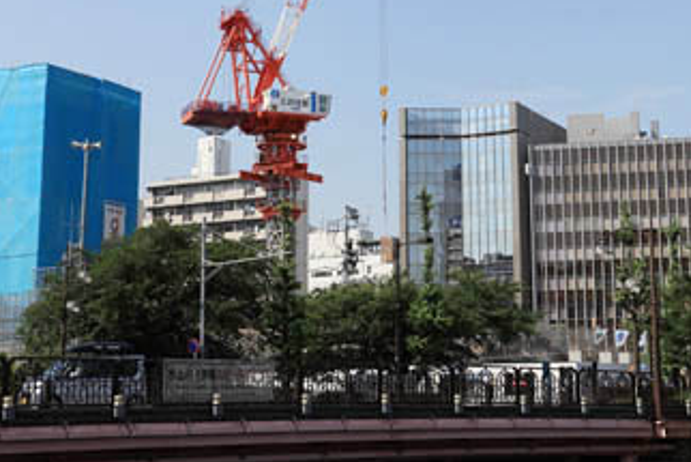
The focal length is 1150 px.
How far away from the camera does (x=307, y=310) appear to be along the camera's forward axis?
70096mm

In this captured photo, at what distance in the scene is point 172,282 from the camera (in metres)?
66.5

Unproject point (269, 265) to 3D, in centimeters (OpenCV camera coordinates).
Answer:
(-472, 212, 7303)

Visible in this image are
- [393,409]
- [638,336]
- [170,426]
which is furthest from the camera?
[638,336]

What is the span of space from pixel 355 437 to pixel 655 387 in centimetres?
1486

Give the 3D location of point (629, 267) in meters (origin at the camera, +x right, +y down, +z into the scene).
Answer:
(17.81, 2.32, 71.52)

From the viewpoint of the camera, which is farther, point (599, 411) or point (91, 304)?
point (91, 304)

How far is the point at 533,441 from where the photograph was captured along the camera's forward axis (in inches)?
1584

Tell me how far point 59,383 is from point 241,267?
121 feet

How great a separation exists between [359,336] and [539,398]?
25.2 metres

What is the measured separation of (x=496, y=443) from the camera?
39363mm

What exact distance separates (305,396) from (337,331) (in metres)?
29.7

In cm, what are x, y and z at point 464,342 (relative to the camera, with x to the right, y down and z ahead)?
(738, 690, 7161)

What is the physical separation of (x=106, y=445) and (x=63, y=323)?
1310 inches

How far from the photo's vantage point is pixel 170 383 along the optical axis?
34.4m

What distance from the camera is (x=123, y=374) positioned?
1389 inches

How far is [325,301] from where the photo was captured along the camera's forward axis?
6961 centimetres

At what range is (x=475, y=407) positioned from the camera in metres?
39.3

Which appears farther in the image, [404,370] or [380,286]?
[380,286]

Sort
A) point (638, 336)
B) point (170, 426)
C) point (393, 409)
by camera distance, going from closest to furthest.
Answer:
point (170, 426) < point (393, 409) < point (638, 336)

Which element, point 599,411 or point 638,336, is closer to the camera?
point 599,411

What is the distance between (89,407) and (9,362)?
7.64ft

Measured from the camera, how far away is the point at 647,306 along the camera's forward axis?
6374cm
